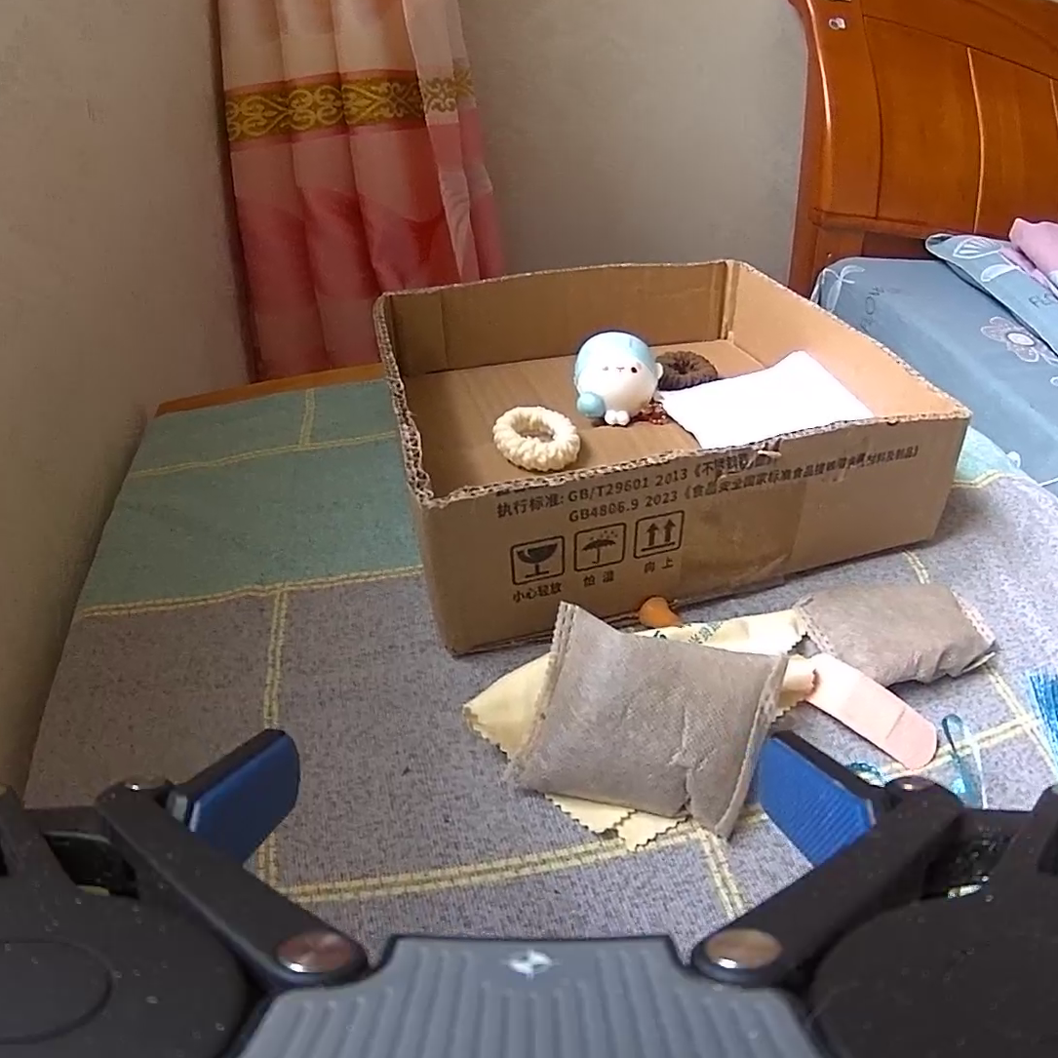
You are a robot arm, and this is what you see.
the wooden headboard depth value ... 96 centimetres
the pale blue plush toy depth value ... 37 centimetres
the cardboard box depth value ... 26 centimetres
